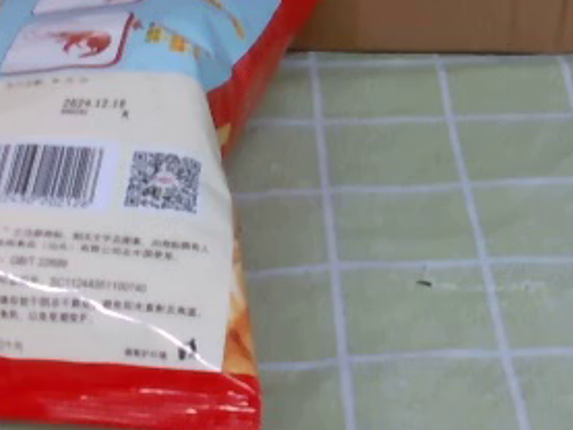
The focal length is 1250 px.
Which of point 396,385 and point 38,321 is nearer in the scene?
point 38,321

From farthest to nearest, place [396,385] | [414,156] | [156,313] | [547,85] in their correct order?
[547,85] → [414,156] → [396,385] → [156,313]

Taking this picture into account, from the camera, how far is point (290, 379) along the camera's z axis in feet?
1.185

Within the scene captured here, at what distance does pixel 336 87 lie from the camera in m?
0.475

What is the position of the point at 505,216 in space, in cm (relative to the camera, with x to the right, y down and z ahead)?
(7.3, 0.0, 41.5)

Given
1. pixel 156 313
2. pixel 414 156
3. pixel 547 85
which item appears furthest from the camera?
pixel 547 85

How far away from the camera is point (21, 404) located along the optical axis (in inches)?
12.48

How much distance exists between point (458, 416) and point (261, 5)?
15.3 cm

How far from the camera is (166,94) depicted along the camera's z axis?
1.147ft

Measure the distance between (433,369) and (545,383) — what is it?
33mm

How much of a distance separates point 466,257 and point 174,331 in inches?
5.00

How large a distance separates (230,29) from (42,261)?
0.367 ft

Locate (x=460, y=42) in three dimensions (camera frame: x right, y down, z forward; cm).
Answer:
(6.7, -6.7, 48.6)

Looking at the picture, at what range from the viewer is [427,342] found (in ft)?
1.216

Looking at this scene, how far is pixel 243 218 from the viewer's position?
416 millimetres

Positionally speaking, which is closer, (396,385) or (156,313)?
(156,313)

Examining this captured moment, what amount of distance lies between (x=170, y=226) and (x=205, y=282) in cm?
1.8

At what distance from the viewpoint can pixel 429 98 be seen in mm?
469

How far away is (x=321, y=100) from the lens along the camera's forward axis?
0.469 meters

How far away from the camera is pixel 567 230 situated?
1.342 feet

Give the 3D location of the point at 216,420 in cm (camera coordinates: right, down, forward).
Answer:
(-1.7, 5.0, 30.4)

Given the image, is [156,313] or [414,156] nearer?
[156,313]

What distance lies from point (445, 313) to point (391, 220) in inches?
1.82
